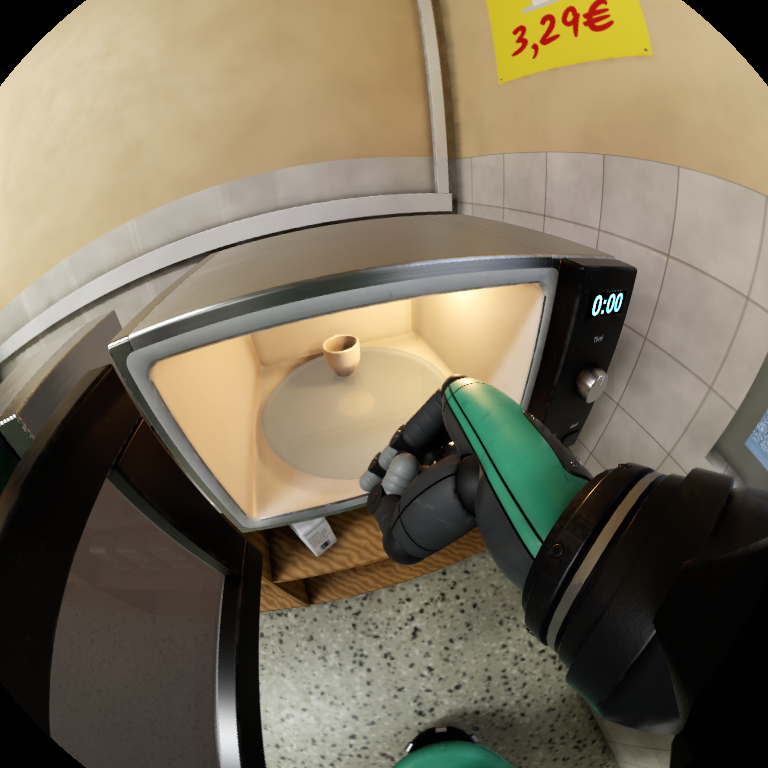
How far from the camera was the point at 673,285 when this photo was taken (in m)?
0.275

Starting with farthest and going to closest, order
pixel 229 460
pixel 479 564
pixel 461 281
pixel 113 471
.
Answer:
1. pixel 479 564
2. pixel 229 460
3. pixel 461 281
4. pixel 113 471

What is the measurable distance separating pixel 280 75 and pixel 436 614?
1.825m

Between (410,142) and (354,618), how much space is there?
64.53 inches

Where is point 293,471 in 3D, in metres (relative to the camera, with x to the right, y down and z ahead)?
(-0.118, 0.114, 0.357)

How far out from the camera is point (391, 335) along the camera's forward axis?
0.594 m

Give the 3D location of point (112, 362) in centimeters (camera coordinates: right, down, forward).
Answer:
(-49.8, -3.9, 37.3)

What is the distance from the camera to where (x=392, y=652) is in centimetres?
75.5

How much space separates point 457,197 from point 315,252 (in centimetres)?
78.1

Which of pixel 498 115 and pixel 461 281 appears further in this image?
pixel 498 115

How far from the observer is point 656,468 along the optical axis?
36.1 cm

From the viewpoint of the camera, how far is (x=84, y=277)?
0.533m

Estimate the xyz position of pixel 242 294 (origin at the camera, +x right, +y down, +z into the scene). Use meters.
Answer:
(-0.091, -0.057, 0.167)

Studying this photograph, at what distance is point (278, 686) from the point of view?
0.619 m

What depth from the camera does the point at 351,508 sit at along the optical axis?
0.335 metres

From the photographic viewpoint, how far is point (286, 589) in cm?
70.8

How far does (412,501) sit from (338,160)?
864mm

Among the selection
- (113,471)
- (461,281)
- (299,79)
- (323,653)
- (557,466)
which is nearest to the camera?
(557,466)

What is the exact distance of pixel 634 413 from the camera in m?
0.409

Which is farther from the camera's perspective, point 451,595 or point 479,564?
point 479,564

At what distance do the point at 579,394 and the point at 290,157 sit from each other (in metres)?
0.843

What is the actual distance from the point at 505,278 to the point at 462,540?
3.607ft
